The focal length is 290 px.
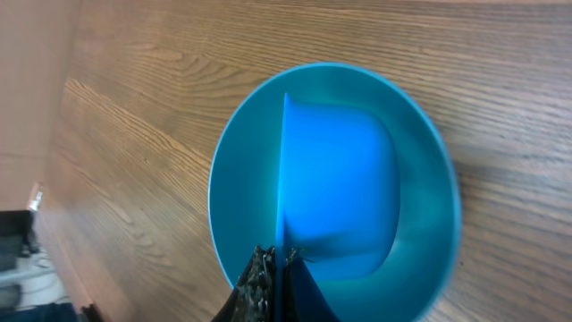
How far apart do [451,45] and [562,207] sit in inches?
5.32

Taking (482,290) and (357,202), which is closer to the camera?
(357,202)

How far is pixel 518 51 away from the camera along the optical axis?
201mm

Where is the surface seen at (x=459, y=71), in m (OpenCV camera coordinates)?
(0.136, -0.068, 0.221)

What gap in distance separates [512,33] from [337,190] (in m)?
0.202

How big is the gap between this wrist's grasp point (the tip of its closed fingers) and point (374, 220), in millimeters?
37

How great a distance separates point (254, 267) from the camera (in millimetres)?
76

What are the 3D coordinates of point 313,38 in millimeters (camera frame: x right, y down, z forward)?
(31, -127, 303)

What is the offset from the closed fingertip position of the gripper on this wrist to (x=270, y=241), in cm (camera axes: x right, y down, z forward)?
(-1.1, 3.4, 14.6)

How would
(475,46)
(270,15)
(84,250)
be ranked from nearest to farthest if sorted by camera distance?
1. (475,46)
2. (270,15)
3. (84,250)

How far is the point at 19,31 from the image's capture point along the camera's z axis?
617 millimetres

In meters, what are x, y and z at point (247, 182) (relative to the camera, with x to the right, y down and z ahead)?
(-0.030, 0.020, 0.243)

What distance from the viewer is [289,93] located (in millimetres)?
205

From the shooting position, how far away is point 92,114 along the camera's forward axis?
611mm

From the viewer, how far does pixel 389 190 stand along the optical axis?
111mm

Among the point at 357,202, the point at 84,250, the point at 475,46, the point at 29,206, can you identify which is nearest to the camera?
the point at 357,202

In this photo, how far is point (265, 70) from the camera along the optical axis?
0.337 metres

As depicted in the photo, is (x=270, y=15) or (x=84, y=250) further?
(x=84, y=250)

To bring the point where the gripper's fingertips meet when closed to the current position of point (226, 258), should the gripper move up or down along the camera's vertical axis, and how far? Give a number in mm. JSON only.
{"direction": "down", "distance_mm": 38}

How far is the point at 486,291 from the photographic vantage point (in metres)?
0.201

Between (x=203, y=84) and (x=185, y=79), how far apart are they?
0.044 m

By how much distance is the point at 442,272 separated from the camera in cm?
12.9

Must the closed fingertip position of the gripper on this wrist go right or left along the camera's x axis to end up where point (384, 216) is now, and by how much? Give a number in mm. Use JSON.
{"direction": "right", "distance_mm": 38}

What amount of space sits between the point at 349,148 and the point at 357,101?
0.321 feet

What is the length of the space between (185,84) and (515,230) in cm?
41.1

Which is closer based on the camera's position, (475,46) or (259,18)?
(475,46)

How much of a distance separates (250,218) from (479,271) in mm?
173
